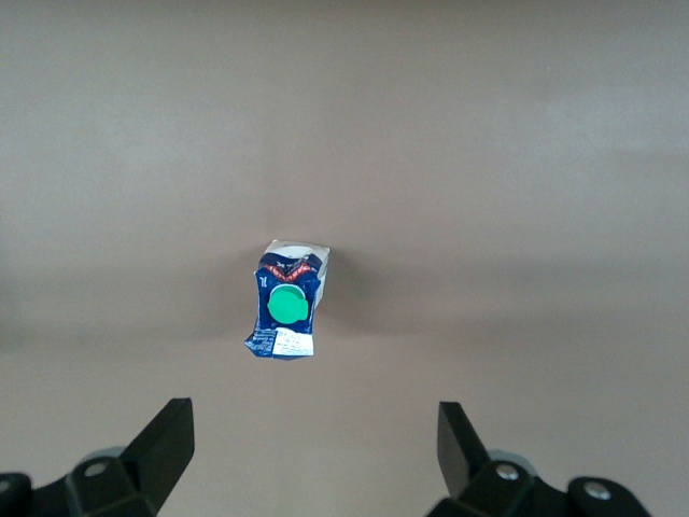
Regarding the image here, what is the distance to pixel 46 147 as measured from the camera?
20.49 inches

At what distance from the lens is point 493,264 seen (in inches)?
21.50

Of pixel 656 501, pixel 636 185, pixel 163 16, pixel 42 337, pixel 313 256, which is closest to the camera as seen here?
pixel 313 256

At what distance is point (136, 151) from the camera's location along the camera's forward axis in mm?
521

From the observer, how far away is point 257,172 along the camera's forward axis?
0.53 m

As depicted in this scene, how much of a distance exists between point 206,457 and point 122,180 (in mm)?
402

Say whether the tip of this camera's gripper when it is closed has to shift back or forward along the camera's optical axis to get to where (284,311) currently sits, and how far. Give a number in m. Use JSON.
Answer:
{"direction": "forward", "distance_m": 0.194}

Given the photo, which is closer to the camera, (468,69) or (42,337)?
(468,69)

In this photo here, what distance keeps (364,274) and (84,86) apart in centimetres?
41.8

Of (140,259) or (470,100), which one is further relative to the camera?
(140,259)

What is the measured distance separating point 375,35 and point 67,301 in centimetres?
52.8

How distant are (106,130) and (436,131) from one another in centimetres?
41.2

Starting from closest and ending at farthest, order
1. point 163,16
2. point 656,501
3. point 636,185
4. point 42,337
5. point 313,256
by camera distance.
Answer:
1. point 313,256
2. point 163,16
3. point 636,185
4. point 42,337
5. point 656,501

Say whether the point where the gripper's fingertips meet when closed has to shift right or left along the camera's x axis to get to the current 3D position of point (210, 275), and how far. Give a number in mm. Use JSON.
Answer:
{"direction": "left", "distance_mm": 170}

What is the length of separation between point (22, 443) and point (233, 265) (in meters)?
0.41

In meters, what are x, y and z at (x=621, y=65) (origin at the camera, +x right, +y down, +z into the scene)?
(0.333, -0.237, 0.501)

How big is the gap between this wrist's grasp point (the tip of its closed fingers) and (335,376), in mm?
424

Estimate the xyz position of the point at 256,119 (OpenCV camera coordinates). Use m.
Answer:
(-0.112, -0.174, 0.514)

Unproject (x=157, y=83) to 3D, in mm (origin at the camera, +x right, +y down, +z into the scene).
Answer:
(-232, -216, 506)

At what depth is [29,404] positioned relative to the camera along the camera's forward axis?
1.917 feet

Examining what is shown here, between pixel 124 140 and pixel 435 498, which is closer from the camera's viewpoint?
pixel 124 140

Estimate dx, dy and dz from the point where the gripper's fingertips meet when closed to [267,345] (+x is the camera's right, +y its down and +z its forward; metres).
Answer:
(-0.059, 0.015, 0.202)

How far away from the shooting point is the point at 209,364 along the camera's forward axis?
0.57 m

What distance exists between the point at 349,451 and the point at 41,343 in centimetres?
45.5

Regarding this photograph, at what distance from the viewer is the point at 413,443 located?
59.4 centimetres

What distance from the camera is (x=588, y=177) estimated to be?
525mm

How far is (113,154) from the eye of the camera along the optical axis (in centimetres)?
52.2
